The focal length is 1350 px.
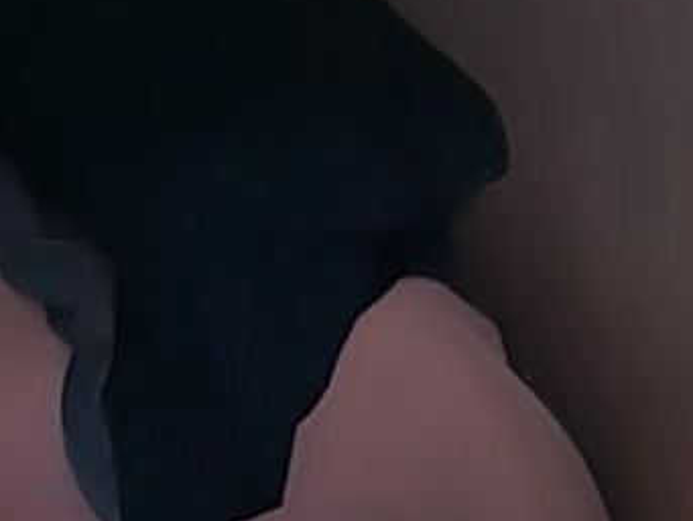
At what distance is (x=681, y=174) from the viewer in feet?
2.707

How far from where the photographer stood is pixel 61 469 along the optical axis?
33.24 inches

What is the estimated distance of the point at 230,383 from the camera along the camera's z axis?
2.745 feet

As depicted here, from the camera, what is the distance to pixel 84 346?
79.1cm

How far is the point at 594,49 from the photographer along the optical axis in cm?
78.6

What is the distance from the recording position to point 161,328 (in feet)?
2.747

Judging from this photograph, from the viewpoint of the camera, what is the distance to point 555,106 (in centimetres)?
84.8

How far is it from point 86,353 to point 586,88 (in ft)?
1.106

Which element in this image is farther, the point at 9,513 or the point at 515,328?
the point at 515,328

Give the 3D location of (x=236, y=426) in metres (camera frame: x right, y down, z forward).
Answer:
(-0.068, 0.103, 0.840)

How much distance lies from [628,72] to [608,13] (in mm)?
49

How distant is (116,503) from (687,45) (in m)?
0.422

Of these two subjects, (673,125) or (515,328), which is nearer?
(673,125)

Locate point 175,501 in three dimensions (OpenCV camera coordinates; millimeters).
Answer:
(-106, 150, 840)

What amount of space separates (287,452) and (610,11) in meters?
0.328

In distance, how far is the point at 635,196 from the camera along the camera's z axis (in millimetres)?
850

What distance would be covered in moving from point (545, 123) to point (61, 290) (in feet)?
1.051

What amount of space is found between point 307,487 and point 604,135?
0.284 meters

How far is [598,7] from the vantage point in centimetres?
74.9

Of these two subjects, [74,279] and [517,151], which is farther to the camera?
[517,151]

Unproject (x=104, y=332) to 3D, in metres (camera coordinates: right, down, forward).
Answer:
(-0.143, 0.043, 0.792)
